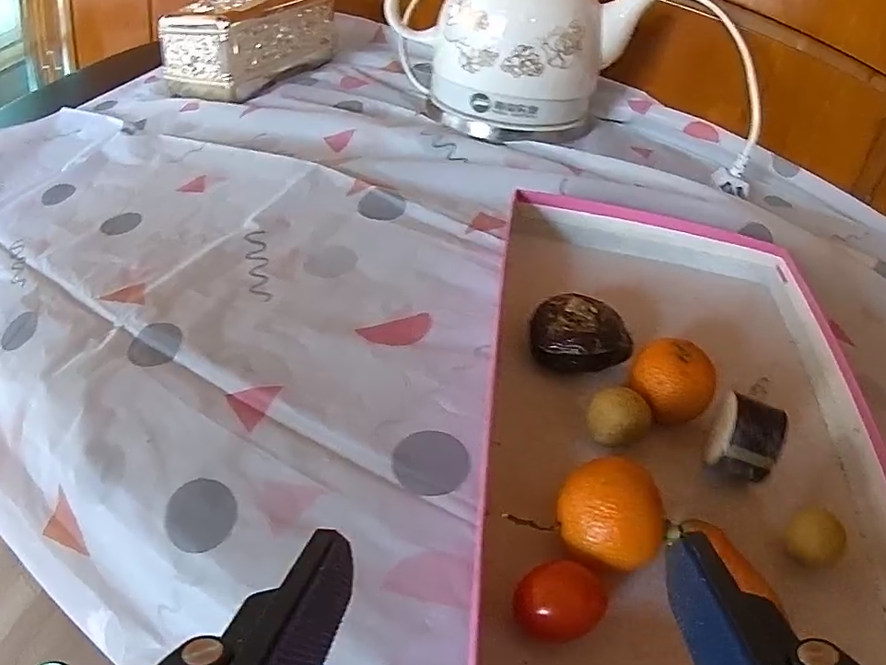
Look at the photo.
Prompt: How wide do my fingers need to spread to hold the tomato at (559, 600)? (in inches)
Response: 1.2

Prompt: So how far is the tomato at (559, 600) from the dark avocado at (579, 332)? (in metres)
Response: 0.125

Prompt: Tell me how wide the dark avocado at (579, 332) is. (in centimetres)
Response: 4.6

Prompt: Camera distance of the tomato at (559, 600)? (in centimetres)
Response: 16.4

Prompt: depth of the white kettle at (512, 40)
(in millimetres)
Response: 383

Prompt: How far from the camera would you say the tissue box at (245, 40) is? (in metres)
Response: 0.419

